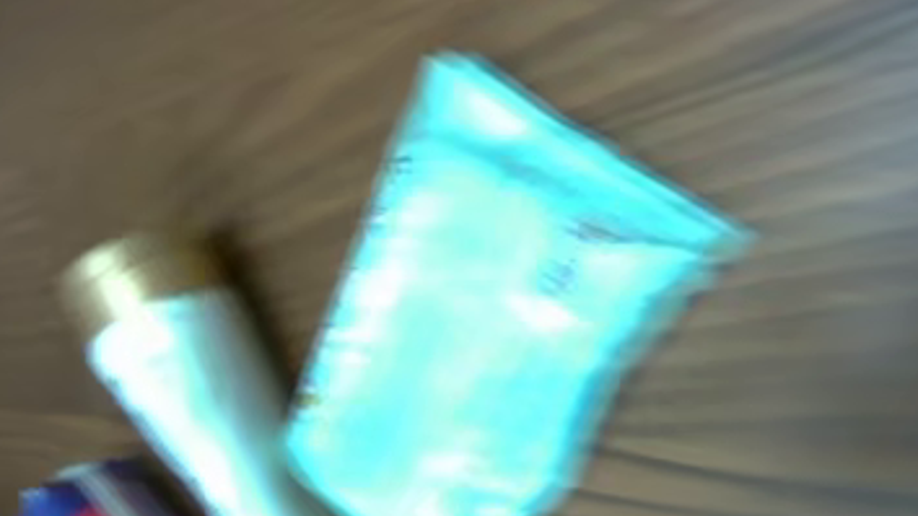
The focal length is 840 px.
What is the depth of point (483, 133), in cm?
21.6
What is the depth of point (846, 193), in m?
0.178
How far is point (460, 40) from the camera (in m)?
0.236
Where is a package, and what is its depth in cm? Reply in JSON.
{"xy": [532, 255], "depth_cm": 20.4}
